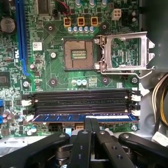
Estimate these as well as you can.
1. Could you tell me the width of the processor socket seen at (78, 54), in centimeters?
Close to 4.0 centimeters.
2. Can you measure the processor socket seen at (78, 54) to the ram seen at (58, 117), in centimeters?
roughly 9.1 centimeters
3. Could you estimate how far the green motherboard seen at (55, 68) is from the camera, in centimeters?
It's about 20.0 centimeters away.
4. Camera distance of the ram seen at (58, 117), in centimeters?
About 19.1 centimeters.
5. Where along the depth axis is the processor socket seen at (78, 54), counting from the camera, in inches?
Maybe 7.8 inches.
